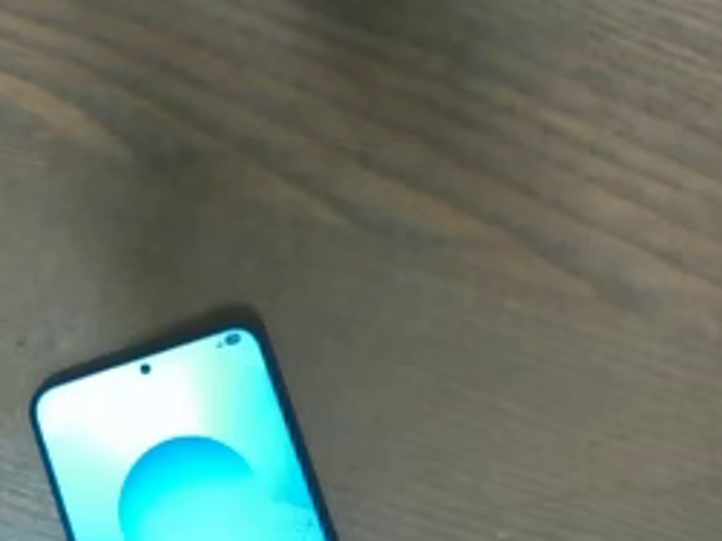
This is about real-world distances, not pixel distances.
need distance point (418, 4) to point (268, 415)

153 mm

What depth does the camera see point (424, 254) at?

317 mm

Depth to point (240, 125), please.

311 mm

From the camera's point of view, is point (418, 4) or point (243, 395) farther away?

point (418, 4)

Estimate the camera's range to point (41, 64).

299 mm

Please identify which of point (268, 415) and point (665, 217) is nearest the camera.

point (268, 415)

